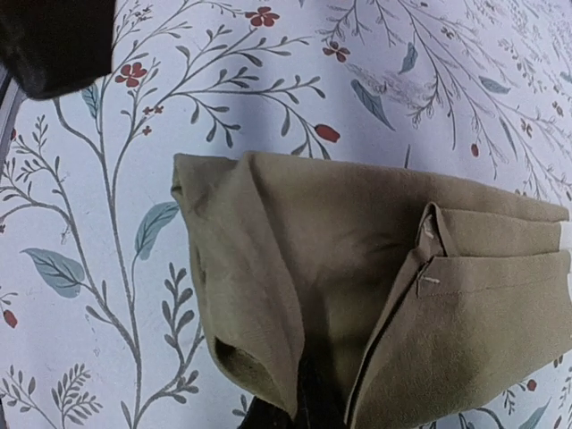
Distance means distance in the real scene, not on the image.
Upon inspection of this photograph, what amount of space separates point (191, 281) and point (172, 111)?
7.1 cm

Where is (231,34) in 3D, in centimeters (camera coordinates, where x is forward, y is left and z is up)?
(13.7, 2.9, 9.2)

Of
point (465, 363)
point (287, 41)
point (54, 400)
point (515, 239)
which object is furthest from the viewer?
point (287, 41)

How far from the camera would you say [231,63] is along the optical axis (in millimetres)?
131

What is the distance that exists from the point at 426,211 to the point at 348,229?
3.6 centimetres

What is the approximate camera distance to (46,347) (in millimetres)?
82

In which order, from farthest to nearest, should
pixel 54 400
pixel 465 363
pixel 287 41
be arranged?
1. pixel 287 41
2. pixel 465 363
3. pixel 54 400

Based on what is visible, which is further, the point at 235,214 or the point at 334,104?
the point at 334,104

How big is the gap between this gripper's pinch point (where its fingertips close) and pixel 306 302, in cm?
2.3

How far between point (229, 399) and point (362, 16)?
8.24 inches

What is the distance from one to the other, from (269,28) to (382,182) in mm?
102

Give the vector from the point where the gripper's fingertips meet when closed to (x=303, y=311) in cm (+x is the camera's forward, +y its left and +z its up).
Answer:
(0.5, -0.4, 1.9)

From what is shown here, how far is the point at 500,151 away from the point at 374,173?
95 mm

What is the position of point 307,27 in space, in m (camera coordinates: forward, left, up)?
(0.147, -0.011, 0.102)

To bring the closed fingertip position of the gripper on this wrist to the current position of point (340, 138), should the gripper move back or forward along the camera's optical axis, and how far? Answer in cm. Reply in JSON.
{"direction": "forward", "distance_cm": 3.3}

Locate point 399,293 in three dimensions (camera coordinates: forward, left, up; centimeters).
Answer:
(10.2, -4.1, -2.9)

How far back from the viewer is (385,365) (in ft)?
0.309

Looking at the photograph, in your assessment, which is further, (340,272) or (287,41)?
(287,41)

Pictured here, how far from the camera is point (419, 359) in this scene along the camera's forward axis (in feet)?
0.318

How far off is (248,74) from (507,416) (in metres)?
0.210

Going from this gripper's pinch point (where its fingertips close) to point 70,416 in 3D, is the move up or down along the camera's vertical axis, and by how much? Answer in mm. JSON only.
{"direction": "down", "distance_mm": 24}

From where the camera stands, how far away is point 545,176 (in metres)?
0.148

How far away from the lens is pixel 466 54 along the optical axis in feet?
0.550

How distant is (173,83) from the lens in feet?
0.403

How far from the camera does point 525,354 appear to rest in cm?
10.6

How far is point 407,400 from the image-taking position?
0.093 m

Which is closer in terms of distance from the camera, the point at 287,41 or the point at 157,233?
the point at 157,233
